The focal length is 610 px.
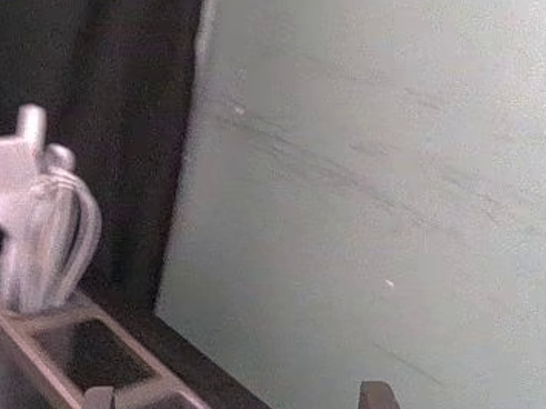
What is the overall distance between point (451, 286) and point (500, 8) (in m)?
0.33

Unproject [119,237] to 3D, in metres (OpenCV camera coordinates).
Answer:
(-0.271, 0.058, 1.046)

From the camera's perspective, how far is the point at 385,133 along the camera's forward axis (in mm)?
805

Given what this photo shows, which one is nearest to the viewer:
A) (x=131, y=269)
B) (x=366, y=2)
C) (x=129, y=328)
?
(x=129, y=328)

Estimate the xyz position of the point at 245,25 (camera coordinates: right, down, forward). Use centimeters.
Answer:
(-4.4, -27.8, 93.0)

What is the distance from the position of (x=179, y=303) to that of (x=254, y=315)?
0.575 feet

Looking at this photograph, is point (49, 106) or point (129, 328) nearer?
point (129, 328)

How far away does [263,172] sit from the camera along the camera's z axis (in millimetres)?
937

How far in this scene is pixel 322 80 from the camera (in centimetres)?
85.6

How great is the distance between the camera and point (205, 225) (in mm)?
1024

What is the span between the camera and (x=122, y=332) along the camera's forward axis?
0.34 m

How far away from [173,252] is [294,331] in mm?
278

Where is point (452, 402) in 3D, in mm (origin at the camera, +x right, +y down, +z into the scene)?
(219, 244, 789)

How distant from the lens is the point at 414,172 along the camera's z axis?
2.586 feet

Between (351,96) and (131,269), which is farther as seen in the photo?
(131,269)

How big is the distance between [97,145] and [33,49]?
0.19 metres

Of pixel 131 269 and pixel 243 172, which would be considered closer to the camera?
pixel 243 172

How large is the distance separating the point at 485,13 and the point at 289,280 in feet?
1.48

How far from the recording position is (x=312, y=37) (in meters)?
0.86

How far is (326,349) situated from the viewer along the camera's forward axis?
898mm

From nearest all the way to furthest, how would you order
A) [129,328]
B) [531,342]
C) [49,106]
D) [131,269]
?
[129,328]
[531,342]
[49,106]
[131,269]

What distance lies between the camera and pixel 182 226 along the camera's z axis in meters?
1.06

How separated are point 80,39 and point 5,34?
11.4cm
